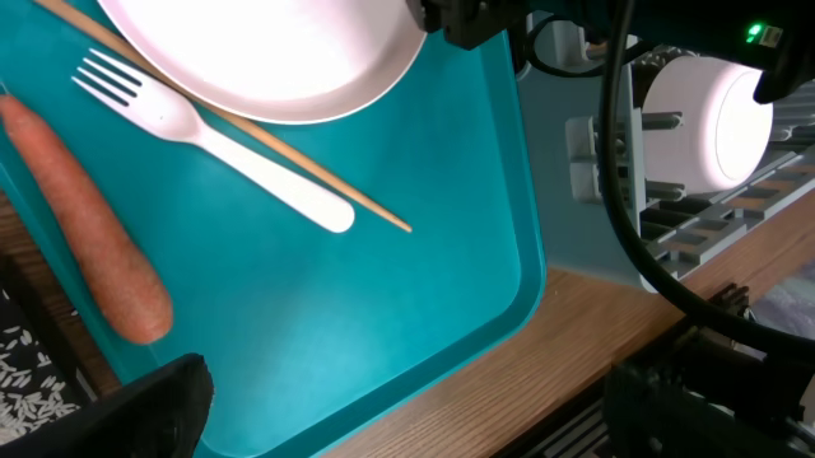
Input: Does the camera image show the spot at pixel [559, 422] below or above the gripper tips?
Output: In the camera image, the spot at pixel [559, 422] is below the gripper tips.
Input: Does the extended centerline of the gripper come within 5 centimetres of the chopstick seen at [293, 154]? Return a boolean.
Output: False
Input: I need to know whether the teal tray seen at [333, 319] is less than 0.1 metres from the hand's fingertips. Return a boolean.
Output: False
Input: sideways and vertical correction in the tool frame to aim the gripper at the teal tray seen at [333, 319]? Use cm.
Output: Shift 5.2 centimetres to the left and 11.0 centimetres down.
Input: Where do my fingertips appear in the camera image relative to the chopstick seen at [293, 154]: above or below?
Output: The fingertips appear below the chopstick seen at [293, 154] in the camera image.
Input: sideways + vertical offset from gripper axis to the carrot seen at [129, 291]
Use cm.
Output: To line the gripper up with the carrot seen at [129, 291] in its own frame, it should move 13.9 centimetres to the left and 4.6 centimetres down.
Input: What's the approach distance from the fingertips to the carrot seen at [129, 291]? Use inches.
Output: 3.9 inches from the fingertips.
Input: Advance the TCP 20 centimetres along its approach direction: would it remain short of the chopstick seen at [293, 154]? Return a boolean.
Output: False
